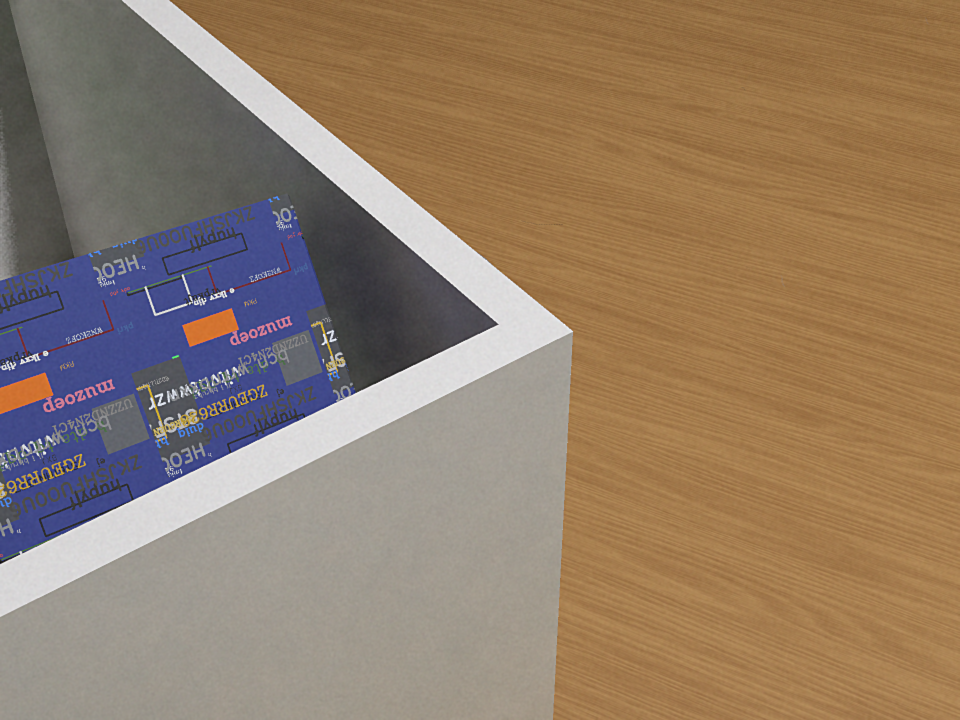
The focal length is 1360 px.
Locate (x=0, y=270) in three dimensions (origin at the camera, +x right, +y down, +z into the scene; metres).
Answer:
(-0.245, -0.046, 0.693)

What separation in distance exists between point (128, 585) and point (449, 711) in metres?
0.150

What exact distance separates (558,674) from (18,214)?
0.360 metres

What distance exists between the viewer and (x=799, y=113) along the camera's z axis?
0.850m

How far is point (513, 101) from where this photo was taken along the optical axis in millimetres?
863

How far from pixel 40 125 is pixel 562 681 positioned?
369mm

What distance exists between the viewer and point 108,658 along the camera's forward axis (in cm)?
31.2

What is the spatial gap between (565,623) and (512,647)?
0.442 ft

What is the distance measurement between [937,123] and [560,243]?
0.269 m

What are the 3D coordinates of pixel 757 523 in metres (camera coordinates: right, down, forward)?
(0.122, 0.072, 0.596)

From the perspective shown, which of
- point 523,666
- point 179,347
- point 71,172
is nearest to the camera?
point 179,347

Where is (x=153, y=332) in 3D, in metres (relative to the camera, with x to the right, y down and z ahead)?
(-0.085, -0.007, 0.352)

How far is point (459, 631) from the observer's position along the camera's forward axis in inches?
15.74

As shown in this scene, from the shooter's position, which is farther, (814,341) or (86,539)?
(814,341)

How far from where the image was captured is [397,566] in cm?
36.2

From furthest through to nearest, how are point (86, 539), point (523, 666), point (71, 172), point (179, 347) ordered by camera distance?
point (71, 172) > point (523, 666) > point (179, 347) > point (86, 539)

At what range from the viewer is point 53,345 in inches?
13.35

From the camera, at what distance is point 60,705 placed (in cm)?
31.1

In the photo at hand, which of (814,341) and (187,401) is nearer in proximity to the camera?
(187,401)

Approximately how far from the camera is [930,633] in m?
0.551

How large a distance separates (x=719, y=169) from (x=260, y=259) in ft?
1.600

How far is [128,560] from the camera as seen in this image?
0.299m

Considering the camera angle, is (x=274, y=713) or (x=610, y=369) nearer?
(x=274, y=713)
